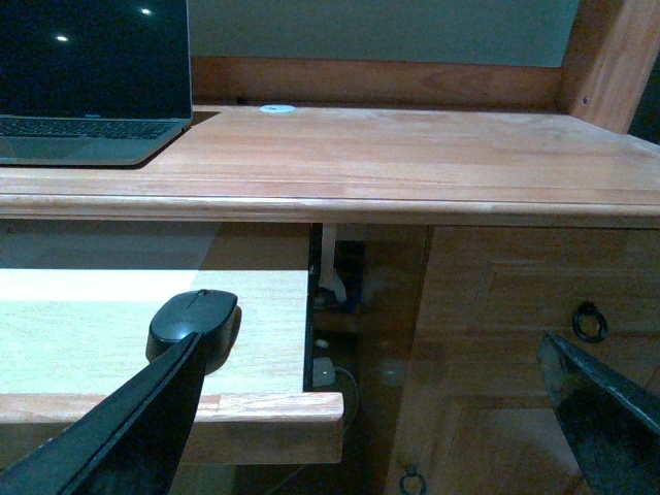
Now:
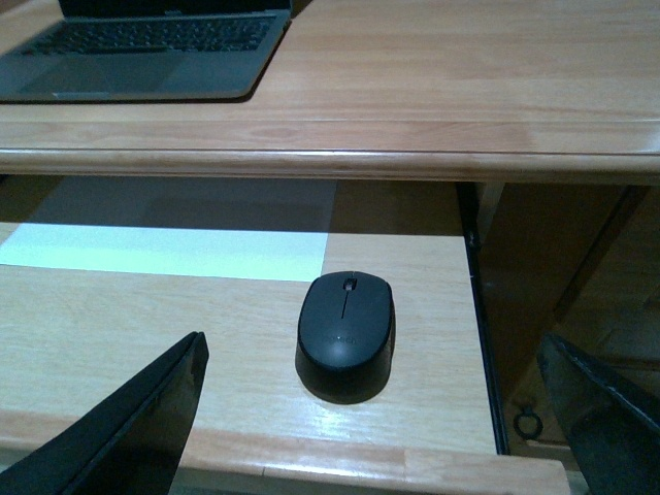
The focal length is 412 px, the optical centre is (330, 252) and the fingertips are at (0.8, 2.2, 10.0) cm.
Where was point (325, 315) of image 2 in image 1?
[174, 308]
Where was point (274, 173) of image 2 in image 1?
[150, 215]
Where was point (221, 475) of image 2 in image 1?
[56, 427]
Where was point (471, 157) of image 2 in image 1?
[299, 201]
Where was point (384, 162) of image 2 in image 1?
[235, 204]
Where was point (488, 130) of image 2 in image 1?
[316, 186]
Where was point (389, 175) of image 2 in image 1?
[240, 216]
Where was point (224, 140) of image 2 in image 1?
[111, 189]
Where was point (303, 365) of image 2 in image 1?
[150, 346]
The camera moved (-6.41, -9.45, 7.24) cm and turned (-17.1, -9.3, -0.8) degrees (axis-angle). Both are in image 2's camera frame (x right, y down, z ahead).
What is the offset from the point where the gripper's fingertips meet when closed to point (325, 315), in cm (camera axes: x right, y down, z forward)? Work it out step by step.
In image 1: (174, 308)
Lens distortion: small
Corrected for the turn = (174, 308) rotated by (17.1, 9.3, 0.8) degrees = (247, 182)
Parallax in y = 182 − 315 = -133 px
Pixels from centre = 182 − 252 = -70 px
Depth = (focal length × move down − pixels from centre × move ahead) / parallax = (412 × (-9.45) − (-70) × 7.24) / (-133) = (-3893.4 − (-506.8)) / (-133) = -3386.6 / (-133) = 25.5 cm
Right of the camera = (x − centre x) × depth / focal length = (325 − 330) × 25.5 / 412 = -0.3 cm
Down from the camera = (y − centre y) × depth / focal length = (315 − 252) × 25.5 / 412 = 3.9 cm
Offset = (right, down, depth) − fingertips = (-0.3, 3.9, 25.5) − (0.8, 2.2, 10.0) = (-1.1, 1.7, 15.5) cm
Between the fingers? no
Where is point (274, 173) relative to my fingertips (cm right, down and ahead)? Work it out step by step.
In image 1: (150, 215)
Lens distortion: small
Corrected for the turn = (150, 215) rotated by (17.1, 9.3, 0.8) degrees = (217, 87)
Parallax in y = 87 − 173 = -86 px
Pixels from centre = 87 − 252 = -165 px
Depth = (focal length × move down − pixels from centre × move ahead) / parallax = (412 × (-9.45) − (-165) × 7.24) / (-86) = (-3893.4 − (-1194.6)) / (-86) = -2698.8 / (-86) = 31.4 cm
Right of the camera = (x − centre x) × depth / focal length = (274 − 330) × 31.4 / 412 = -4.3 cm
Down from the camera = (y − centre y) × depth / focal length = (173 − 252) × 31.4 / 412 = -6.0 cm
Offset = (right, down, depth) − fingertips = (-4.3, -6.0, 31.4) − (0.8, 2.2, 10.0) = (-5.1, -8.2, 21.4) cm
Between the fingers? no
